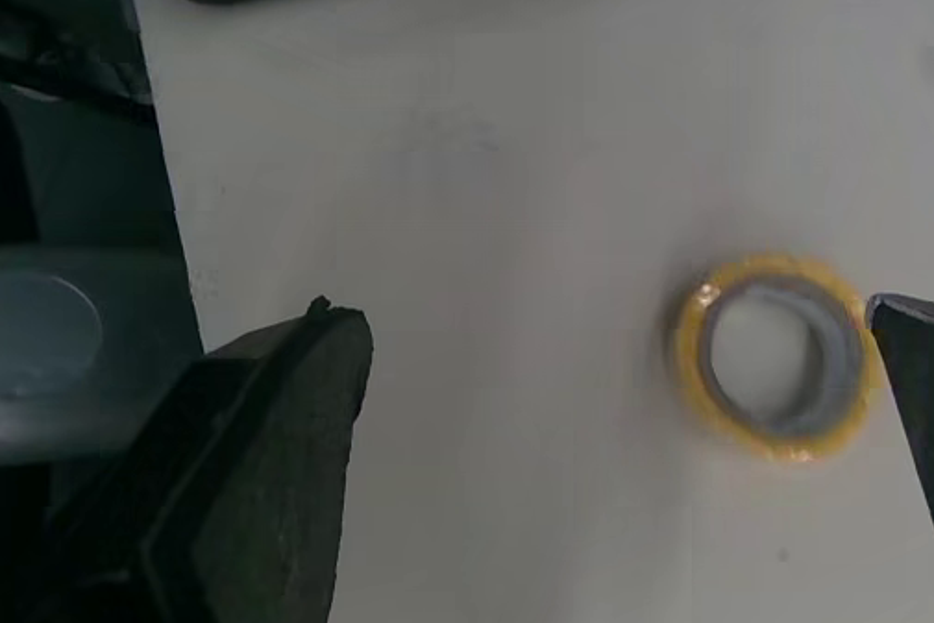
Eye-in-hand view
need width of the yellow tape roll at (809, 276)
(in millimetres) approx. 47 mm
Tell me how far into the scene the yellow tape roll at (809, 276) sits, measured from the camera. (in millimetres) approx. 167 mm
